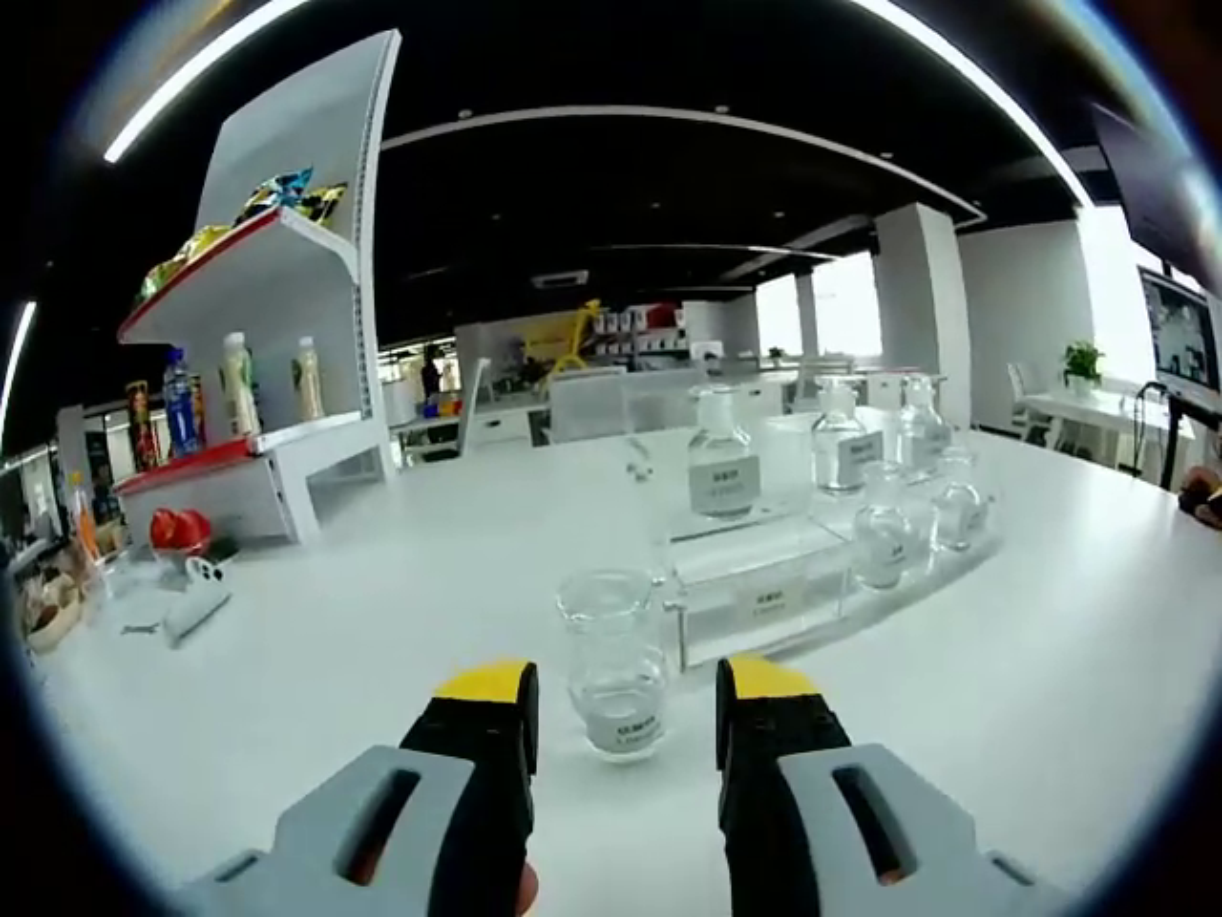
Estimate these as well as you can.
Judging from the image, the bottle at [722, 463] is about 3 in long.
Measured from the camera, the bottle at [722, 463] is 10 in away.
